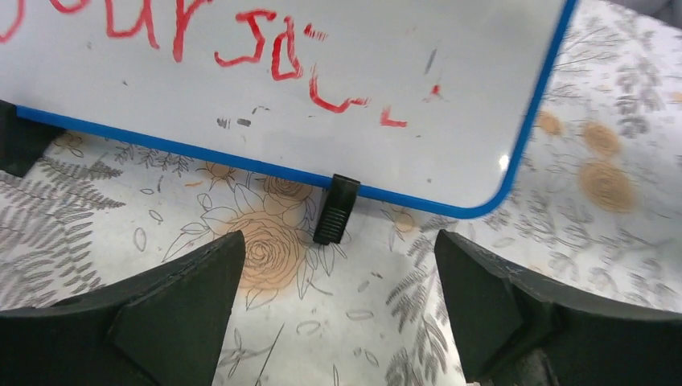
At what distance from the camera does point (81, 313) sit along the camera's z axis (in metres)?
0.06

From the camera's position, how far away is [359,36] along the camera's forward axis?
150 mm

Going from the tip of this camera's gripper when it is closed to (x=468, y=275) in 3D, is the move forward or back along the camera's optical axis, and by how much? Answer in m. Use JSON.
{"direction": "back", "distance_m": 0.039}

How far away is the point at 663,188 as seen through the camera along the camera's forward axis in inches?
8.96

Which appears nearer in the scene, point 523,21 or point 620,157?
point 523,21

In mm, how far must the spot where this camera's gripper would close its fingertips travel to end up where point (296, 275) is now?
33

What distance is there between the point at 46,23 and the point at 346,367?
20.2cm

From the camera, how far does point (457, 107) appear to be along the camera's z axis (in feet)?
0.51

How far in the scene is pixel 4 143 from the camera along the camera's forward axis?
0.16 m

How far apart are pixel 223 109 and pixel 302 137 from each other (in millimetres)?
38

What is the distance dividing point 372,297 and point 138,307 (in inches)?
4.46

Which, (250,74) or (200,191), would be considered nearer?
(250,74)

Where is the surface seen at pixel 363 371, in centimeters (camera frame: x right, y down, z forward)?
(0.9, 7.7, 15.2)

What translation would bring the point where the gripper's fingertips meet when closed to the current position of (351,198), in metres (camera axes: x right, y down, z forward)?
(0.006, -0.018, 0.013)

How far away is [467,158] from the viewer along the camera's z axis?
0.16 m

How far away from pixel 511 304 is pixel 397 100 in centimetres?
10.2

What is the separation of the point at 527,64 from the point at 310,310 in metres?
0.15

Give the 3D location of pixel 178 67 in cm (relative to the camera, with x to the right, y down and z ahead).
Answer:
(-7.4, -5.9, 15.5)

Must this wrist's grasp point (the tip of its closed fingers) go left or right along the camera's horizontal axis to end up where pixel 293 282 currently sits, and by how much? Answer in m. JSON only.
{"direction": "left", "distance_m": 0.022}

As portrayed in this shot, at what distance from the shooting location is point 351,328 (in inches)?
6.28

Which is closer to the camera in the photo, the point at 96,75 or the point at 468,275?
the point at 468,275

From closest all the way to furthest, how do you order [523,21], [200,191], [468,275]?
[468,275]
[523,21]
[200,191]

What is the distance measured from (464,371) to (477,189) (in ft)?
0.28

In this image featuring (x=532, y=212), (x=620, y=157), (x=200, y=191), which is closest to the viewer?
(x=200, y=191)

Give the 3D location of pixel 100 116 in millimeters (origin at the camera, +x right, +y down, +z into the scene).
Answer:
(-114, -38, 160)

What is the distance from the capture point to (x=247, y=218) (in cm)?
17.7

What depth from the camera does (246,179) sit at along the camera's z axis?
187 mm
